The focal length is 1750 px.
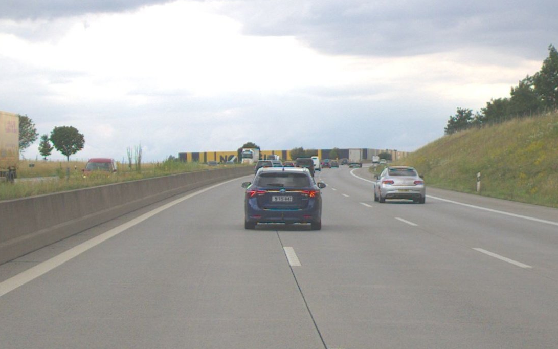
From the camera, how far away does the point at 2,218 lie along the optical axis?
25.5 m

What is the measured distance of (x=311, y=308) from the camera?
18541mm

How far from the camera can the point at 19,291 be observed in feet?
67.5

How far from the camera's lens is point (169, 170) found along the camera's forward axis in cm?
6953

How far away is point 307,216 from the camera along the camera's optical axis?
3813cm

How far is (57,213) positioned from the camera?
105ft

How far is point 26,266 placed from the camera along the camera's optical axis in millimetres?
25057

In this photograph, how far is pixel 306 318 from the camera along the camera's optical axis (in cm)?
1736

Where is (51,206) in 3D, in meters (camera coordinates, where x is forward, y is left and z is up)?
(31.42, 4.07, -0.57)

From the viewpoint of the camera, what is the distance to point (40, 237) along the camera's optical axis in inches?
1142
